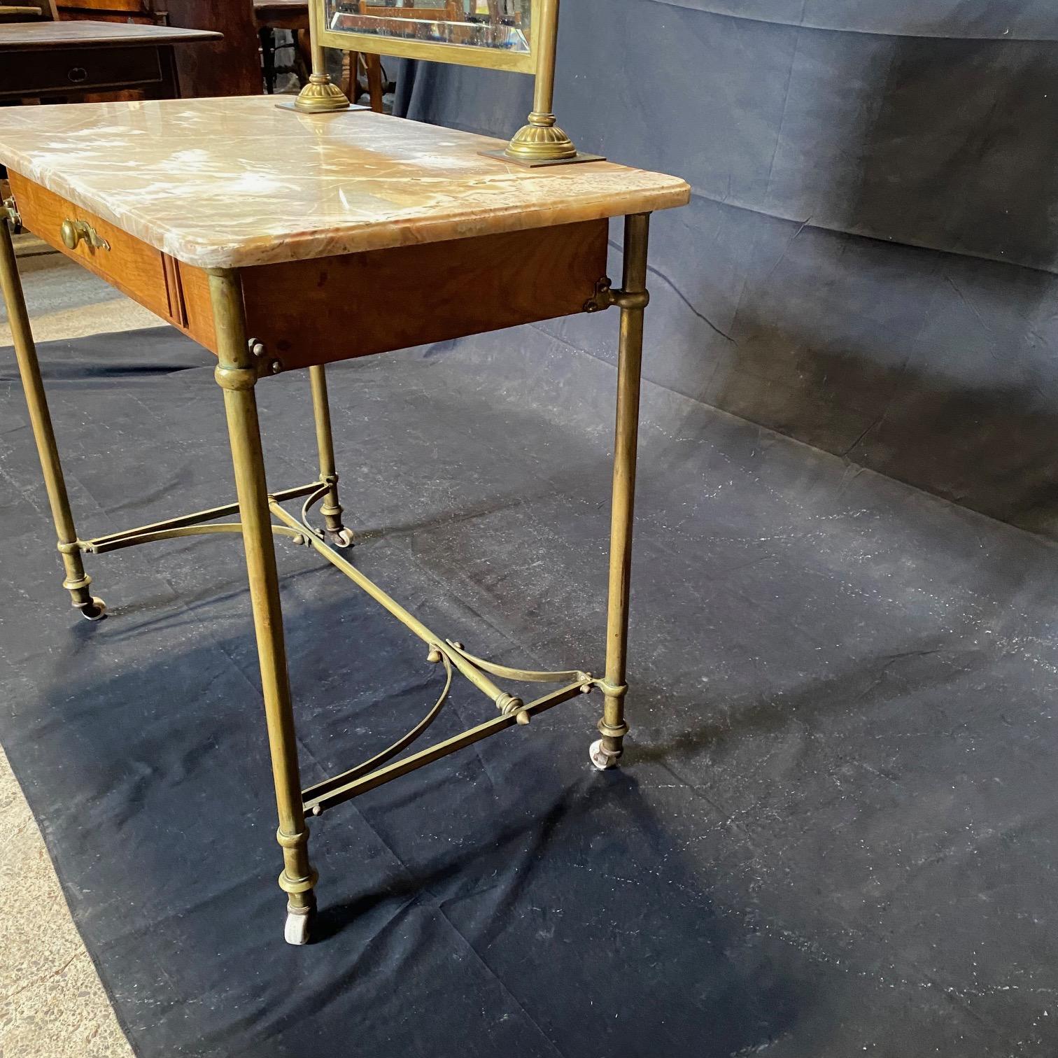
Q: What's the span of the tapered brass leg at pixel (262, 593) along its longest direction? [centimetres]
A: approximately 69.2 centimetres
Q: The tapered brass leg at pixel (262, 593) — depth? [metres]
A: approximately 1.637 metres
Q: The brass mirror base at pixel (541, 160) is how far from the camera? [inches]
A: approximately 70.2 inches
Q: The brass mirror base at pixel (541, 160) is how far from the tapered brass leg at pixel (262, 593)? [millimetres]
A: approximately 582 millimetres
